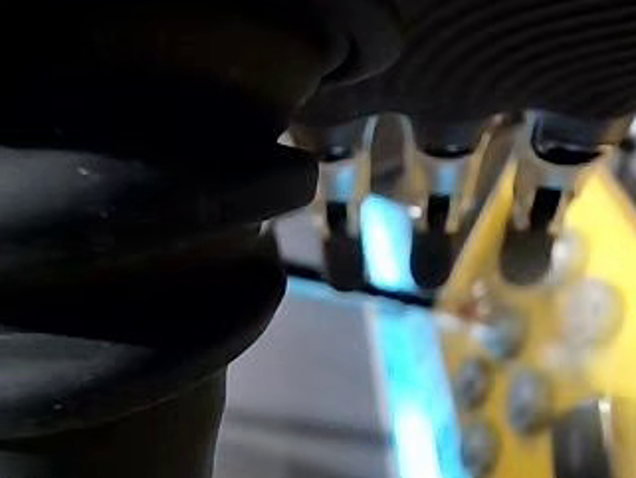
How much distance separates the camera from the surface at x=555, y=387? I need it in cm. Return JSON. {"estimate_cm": 73.9}
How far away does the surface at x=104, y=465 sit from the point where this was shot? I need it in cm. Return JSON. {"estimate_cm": 7.1}
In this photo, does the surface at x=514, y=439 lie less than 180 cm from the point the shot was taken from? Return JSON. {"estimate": true}
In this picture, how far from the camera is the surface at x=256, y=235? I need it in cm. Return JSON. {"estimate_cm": 7.6}
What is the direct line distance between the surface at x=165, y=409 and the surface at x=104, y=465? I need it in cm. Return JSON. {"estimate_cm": 1.0}
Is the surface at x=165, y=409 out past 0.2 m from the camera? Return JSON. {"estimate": false}
